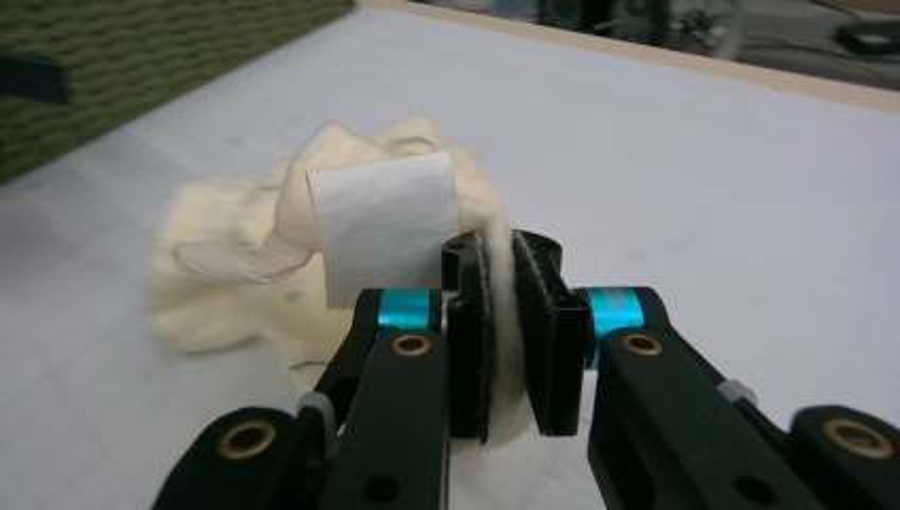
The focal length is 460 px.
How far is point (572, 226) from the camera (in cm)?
23.9
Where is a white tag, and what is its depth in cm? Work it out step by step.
Location: (385, 205)
Edge pixels: (321, 240), (458, 220)
Size in the image = sqrt((458 - 321)**2 + (240 - 220)**2) = 138 px
True size ~ 3.1 cm
Distance from the camera = focal length * true size / size in the image = 460 * 3.1 / 138 = 10.3 cm
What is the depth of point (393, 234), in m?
0.106
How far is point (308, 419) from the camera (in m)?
0.060
